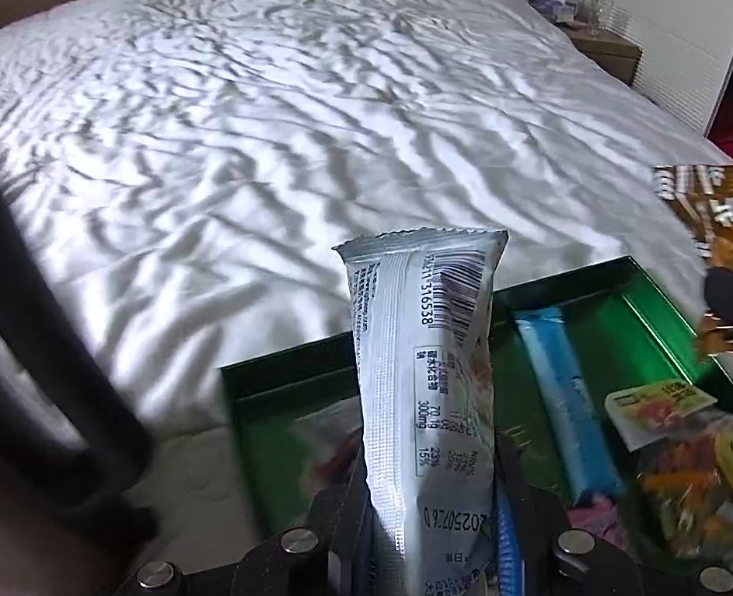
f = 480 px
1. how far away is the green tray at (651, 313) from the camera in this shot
30.5 centimetres
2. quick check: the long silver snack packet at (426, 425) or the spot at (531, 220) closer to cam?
The long silver snack packet at (426, 425)
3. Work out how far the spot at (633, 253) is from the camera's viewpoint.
35.4 centimetres
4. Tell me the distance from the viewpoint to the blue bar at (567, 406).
25.5 centimetres
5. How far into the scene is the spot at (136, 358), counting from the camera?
28.9 centimetres
